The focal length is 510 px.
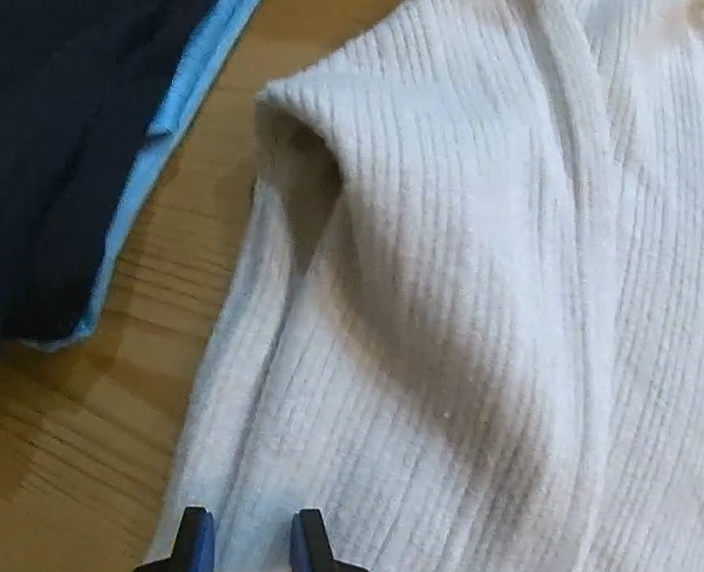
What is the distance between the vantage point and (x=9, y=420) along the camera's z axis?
14.9 centimetres

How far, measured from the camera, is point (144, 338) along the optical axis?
0.157 metres

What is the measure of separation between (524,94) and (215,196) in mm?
110

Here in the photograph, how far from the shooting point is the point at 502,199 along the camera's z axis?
13.1 cm

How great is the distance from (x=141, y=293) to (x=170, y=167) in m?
0.049

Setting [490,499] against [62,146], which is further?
[62,146]

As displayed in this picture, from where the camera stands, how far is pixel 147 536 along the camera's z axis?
13.5 cm

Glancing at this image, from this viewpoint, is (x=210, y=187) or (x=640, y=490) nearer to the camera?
(x=640, y=490)

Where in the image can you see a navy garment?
(1,112)

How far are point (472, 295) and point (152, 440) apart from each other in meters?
0.105

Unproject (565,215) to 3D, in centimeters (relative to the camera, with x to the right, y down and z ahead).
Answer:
(6.1, -2.2, 13.7)

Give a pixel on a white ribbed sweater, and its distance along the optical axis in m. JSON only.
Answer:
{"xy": [538, 303], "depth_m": 0.122}

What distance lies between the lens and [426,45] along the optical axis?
0.153 meters

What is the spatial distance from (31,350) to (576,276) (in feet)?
0.589

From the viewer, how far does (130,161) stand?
6.14 inches

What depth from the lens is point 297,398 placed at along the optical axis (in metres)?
0.116

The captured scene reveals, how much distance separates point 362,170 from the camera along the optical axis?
12.3 cm

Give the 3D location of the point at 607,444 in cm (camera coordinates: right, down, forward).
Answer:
(6.8, 3.6, 11.6)
